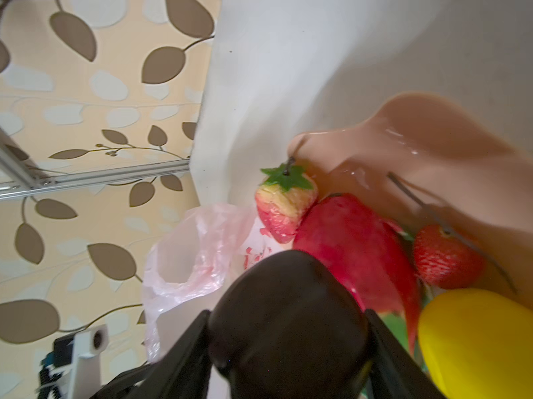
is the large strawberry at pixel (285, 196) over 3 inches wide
No
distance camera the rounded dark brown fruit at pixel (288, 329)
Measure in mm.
74 millimetres
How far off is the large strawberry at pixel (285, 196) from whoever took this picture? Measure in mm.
174 millimetres
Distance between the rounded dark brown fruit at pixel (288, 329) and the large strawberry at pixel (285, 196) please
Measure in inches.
4.3 inches
